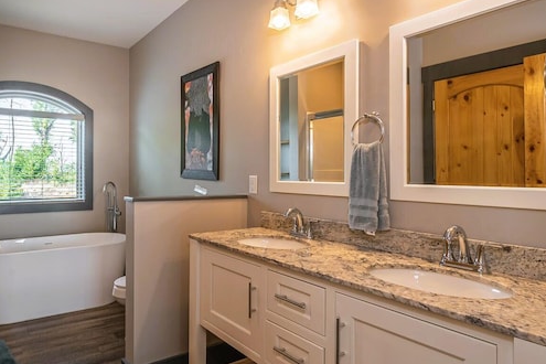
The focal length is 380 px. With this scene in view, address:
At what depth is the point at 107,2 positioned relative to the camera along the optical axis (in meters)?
3.19

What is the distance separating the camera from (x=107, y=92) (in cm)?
421

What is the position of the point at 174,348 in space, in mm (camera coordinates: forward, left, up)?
(2240, 606, -1021)

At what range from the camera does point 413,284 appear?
4.74 ft

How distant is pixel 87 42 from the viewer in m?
4.06

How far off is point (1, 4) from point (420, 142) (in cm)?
360

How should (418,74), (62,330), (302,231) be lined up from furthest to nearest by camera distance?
(62,330)
(302,231)
(418,74)

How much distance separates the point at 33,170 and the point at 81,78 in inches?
44.0

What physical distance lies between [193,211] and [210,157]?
0.71 metres

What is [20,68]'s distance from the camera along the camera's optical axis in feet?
11.9

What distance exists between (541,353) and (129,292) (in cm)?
193

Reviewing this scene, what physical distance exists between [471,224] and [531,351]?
0.69m

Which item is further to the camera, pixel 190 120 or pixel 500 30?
pixel 190 120

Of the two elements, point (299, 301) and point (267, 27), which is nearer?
point (299, 301)

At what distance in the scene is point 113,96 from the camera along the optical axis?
4.25 m

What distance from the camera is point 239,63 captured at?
8.61ft

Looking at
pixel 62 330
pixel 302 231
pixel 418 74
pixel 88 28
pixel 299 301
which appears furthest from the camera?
pixel 88 28

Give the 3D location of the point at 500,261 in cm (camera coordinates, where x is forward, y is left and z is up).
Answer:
(138, -79, -28)

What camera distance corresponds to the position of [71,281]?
10.6 ft

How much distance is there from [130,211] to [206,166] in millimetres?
959

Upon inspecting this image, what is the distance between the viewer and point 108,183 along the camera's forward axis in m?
4.21

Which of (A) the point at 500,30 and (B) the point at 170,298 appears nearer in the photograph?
(A) the point at 500,30

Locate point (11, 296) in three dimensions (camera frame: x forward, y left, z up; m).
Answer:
(2.93, 2.17, -0.95)
